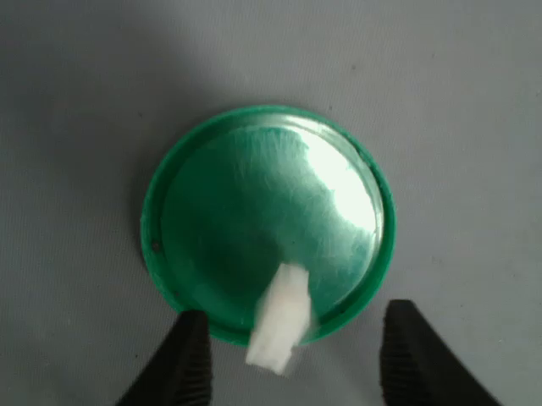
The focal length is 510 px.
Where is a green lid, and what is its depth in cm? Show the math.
Position in the image: (266, 186)
Edge pixels: (141, 232), (394, 215)
Size in the image = sqrt((394 - 141)**2 + (232 - 215)**2) = 254 px
Real size ~ 8.7 cm
Distance from the camera = focal length * real size / size in the image = 510 * 8.7 / 254 = 17.5 cm
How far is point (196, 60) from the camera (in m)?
0.165
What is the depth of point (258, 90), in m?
0.169
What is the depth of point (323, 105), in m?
0.172
